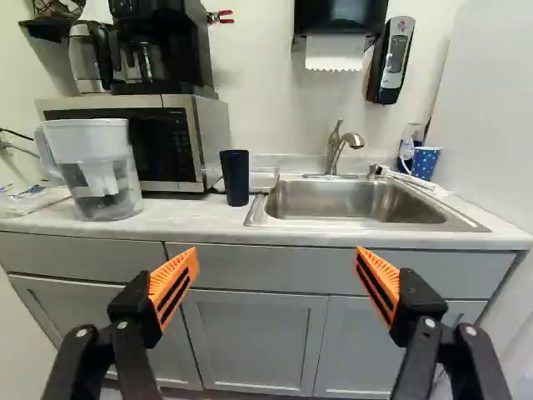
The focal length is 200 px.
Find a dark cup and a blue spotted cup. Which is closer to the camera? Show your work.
Dark cup: at (234, 160), depth ≈ 58.4 cm
Blue spotted cup: at (426, 156), depth ≈ 80.8 cm
Comparison: 58.4 < 80.8
Closer to the camera: dark cup
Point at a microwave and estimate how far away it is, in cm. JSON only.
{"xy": [178, 131], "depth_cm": 60.0}
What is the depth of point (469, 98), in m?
0.666
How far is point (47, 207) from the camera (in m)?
0.590
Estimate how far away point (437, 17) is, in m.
0.739
